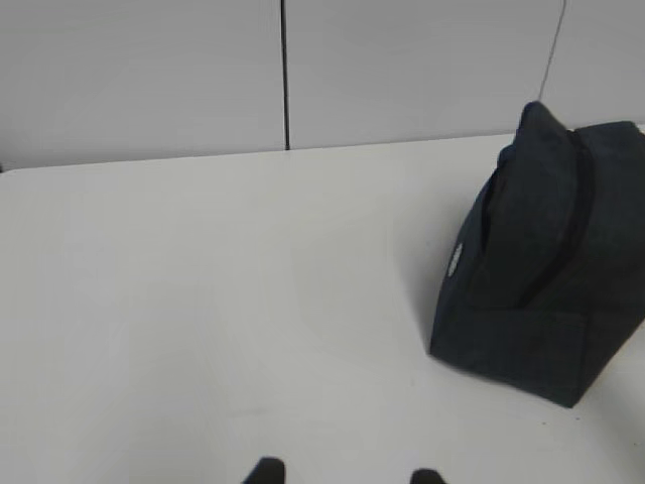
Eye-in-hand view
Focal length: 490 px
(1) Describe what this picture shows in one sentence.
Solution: A dark fabric bag sits on the right side of an otherwise empty white table, with pale panels behind it and two dark gripper tips at the bottom edge.
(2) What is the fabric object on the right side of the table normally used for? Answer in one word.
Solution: Carrying
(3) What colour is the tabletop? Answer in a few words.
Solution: White or off-white
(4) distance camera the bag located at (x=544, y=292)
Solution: Roughly 368 mm.
